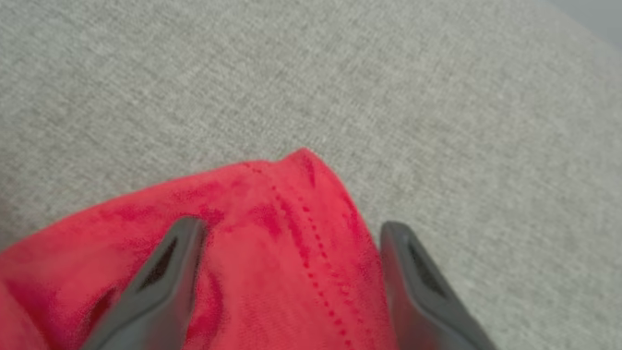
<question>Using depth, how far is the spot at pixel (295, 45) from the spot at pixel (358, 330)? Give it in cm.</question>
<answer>Around 8.0 centimeters.</answer>
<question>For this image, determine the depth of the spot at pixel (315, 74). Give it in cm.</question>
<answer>Around 12.8 centimeters.</answer>
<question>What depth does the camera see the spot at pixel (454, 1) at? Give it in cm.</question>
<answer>Around 16.3 centimeters.</answer>
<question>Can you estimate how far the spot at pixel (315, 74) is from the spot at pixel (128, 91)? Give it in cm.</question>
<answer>Around 5.0 centimeters.</answer>
